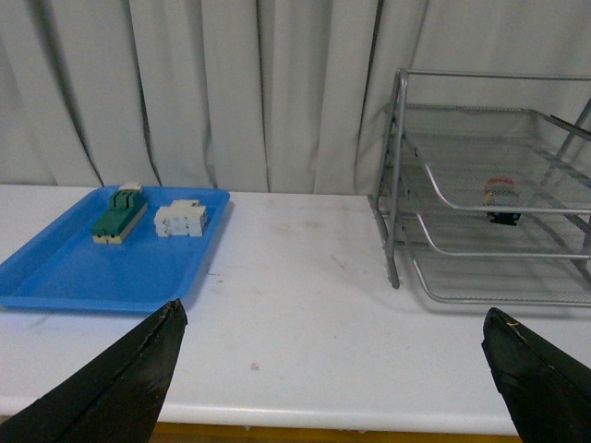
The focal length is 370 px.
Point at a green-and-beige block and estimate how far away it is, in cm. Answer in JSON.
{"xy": [119, 215], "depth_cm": 61.3}
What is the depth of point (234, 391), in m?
0.367
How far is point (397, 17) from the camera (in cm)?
55.8
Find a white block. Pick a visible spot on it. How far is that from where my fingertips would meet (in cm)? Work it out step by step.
Where the fingertips would meet: pixel (327, 304), depth ≈ 10.2 cm
White block: pixel (182, 219), depth ≈ 59.7 cm
Ahead = object depth - fingertip depth = 59.7 - 10.2 = 49.5 cm
Right of the fingertips ≈ -19.2 cm
Down from the fingertips ≈ -3.4 cm
Straight-line distance = √(ahead² + right² + down²) = √(49.5² + (-19.2)² + (-3.4)²) = 53.2 cm
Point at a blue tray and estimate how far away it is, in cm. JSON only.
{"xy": [66, 269], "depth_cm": 53.5}
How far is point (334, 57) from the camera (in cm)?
58.7
